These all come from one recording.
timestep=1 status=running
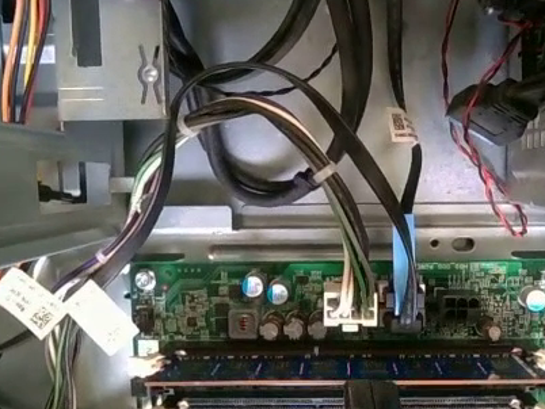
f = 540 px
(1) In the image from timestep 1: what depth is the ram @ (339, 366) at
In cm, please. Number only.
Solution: 18.6
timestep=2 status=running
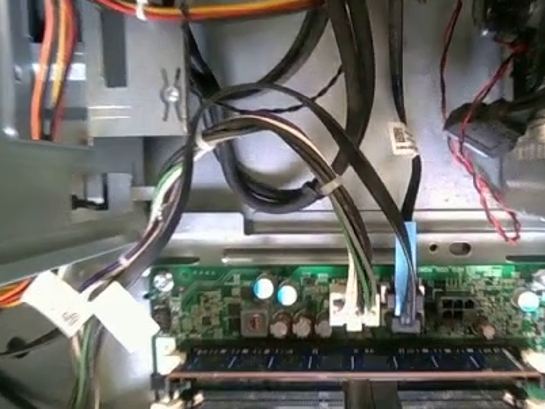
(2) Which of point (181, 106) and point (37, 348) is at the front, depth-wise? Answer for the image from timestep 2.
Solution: point (181, 106)
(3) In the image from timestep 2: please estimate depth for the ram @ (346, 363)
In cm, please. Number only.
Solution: 19.2
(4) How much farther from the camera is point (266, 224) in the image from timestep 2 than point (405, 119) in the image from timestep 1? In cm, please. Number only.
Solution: 3.7
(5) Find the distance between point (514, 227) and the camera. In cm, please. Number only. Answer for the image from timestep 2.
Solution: 21.9
